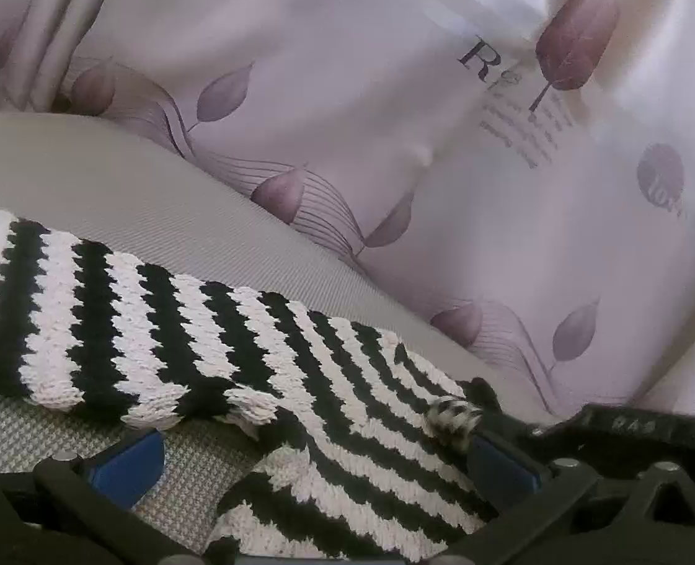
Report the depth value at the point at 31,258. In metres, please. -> 0.183
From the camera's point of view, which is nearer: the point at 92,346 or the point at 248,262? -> point at 92,346
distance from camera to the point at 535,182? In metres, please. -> 0.449
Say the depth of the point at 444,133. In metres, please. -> 0.444
